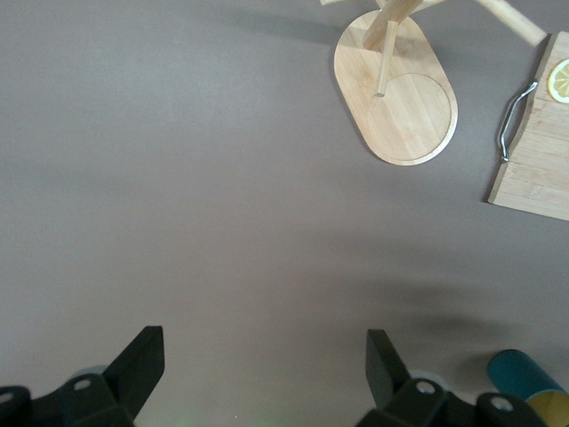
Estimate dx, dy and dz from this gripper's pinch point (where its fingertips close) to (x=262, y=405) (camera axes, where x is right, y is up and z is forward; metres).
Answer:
(-0.035, -0.286, 0.471)

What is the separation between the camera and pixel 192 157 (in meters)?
0.525

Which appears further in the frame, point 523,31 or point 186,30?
point 186,30

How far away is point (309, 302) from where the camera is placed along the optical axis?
57.9 cm

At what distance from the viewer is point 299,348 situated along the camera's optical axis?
0.602 metres

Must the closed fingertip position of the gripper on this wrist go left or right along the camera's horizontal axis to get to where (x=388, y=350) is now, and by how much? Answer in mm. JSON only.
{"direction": "right", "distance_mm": 49}

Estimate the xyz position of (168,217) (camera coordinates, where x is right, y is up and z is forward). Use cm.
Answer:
(-19.0, 0.0, 55.1)

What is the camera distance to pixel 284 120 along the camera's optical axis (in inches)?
19.97

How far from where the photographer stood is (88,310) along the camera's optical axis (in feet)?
1.964

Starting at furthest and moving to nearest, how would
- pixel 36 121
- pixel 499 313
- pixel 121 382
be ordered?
pixel 499 313 → pixel 36 121 → pixel 121 382

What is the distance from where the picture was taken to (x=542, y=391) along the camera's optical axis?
0.500m

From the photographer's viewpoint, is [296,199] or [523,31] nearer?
[523,31]

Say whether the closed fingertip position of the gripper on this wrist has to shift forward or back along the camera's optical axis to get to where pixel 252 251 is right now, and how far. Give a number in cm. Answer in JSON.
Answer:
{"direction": "forward", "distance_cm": 39.6}

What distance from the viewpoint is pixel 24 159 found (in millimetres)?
534

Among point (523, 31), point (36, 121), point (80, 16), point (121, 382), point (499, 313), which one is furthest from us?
point (499, 313)

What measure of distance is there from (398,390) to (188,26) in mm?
521

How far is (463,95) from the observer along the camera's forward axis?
490mm

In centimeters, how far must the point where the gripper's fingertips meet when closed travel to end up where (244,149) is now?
39.5

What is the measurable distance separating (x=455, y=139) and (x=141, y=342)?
50.8 cm

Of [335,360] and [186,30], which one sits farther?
[335,360]

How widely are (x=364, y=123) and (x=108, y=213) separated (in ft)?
1.391

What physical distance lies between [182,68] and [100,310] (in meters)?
0.429

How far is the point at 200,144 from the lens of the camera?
52.0 centimetres

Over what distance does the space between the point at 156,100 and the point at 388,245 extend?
0.418 m

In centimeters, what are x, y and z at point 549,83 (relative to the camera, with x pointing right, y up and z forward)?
(35.7, 18.2, 46.4)

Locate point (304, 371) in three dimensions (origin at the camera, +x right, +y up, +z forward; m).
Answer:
(0.031, -0.275, 0.614)

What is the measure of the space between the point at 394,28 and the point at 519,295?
1.560 ft
